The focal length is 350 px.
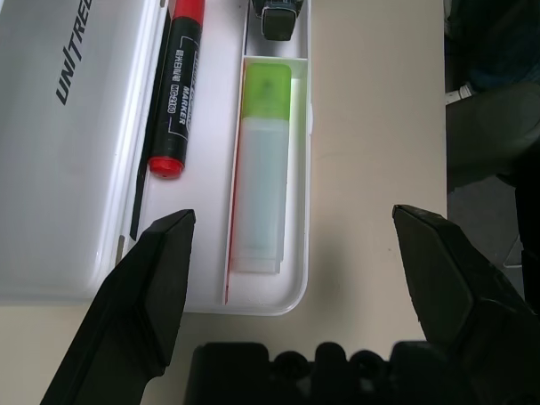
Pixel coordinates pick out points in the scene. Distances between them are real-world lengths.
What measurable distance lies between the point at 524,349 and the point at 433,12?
0.751 ft

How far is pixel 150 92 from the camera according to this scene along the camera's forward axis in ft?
0.60

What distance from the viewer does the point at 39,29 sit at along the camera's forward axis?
11.6 centimetres

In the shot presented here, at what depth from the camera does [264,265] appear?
0.17 metres

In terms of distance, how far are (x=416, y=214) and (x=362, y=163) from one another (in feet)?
0.29

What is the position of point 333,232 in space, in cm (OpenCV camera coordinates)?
(3.2, 1.5, 17.8)

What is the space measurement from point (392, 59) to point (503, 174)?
8.52 inches

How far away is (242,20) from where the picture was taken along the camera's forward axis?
213mm

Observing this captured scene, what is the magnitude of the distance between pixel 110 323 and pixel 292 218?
4.56 inches

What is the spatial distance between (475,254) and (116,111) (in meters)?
0.16

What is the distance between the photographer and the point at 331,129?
197 millimetres

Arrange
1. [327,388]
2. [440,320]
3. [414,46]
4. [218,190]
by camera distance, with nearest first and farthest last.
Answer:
[327,388]
[440,320]
[218,190]
[414,46]

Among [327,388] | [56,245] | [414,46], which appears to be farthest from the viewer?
[414,46]

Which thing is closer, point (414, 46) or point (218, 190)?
point (218, 190)

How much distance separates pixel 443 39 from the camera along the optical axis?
222mm

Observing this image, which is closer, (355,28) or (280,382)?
(280,382)

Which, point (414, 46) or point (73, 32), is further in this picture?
point (414, 46)

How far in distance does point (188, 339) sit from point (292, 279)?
0.181ft

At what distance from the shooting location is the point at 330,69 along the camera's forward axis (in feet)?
0.69

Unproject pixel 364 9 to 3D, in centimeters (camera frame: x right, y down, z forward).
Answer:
(6.1, -12.4, 22.6)

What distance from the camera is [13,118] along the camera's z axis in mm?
106

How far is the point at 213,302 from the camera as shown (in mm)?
161

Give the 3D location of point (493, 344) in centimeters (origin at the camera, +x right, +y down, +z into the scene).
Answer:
(4.8, 3.1, 7.4)
